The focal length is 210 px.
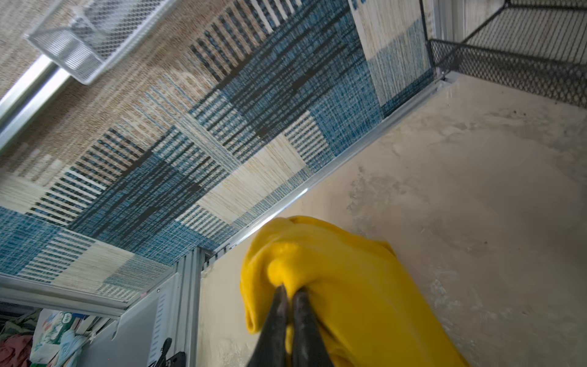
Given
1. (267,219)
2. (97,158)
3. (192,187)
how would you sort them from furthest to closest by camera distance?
(267,219)
(192,187)
(97,158)

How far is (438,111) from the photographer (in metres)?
0.37

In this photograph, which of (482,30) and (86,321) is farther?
(86,321)

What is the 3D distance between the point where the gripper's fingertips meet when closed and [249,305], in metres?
0.02

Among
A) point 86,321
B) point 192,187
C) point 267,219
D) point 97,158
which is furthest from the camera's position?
point 86,321

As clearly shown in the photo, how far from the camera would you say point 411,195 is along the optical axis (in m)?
0.32

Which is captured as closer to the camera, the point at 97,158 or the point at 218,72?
the point at 218,72

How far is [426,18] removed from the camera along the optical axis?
15.53 inches

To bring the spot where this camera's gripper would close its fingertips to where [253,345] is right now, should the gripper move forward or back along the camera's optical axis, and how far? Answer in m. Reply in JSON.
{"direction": "back", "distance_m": 0.033}

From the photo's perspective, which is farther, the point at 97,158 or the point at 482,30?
the point at 97,158

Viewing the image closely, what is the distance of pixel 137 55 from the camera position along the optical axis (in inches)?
11.80

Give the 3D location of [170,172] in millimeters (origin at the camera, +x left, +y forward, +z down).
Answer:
(246, 421, -15)

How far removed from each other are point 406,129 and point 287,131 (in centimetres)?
23.1

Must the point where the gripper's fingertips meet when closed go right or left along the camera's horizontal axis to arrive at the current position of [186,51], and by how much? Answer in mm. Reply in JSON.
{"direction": "left", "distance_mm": 158}

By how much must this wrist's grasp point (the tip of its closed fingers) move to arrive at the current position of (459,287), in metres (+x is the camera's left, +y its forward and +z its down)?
(-0.193, 0.139, 0.063)

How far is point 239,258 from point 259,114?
288 millimetres

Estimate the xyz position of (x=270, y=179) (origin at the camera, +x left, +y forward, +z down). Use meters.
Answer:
(0.049, 0.504, -0.002)

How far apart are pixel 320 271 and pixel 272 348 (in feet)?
0.12

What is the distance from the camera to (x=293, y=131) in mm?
447

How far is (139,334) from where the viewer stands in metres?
0.49

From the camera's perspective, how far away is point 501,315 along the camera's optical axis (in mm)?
206

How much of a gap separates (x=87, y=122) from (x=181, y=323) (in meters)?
0.40

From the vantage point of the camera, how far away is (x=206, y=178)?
452 millimetres

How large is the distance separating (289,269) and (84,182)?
0.48m

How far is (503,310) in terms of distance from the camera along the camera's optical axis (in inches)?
8.11

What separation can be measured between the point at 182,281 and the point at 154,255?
4.09 inches

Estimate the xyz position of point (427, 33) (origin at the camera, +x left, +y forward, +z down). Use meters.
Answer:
(-0.275, 0.410, -0.275)
